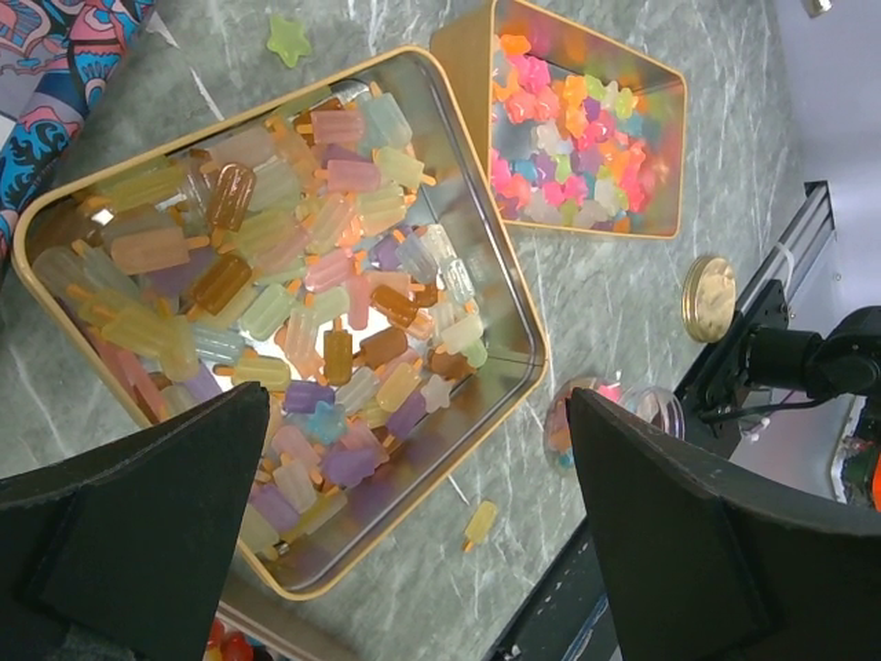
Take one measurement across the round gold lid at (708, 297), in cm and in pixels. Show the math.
True span: about 8.4 cm
Opposite edges: (708, 255), (708, 343)
Span in pixels = 343 - 255 = 88 px
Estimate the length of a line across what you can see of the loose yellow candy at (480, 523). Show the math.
True span: about 3.7 cm
Opposite edges: (466, 551), (492, 501)
Span in pixels = sqrt((492 - 466)^2 + (551 - 501)^2) = 56 px
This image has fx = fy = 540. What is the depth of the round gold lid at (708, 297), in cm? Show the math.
Distance = focal length * true span / span in pixels = 540 * 8.4 / 88 = 51.5 cm
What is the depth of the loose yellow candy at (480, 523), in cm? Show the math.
Distance = focal length * true span / span in pixels = 540 * 3.7 / 56 = 35.7 cm
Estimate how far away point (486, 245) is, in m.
0.29
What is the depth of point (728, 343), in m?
0.55
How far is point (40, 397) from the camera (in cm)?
20.7
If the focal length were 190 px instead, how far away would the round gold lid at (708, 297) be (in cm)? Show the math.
Distance = focal length * true span / span in pixels = 190 * 8.4 / 88 = 18.1 cm
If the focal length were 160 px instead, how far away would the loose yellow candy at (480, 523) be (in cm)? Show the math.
Distance = focal length * true span / span in pixels = 160 * 3.7 / 56 = 10.6 cm
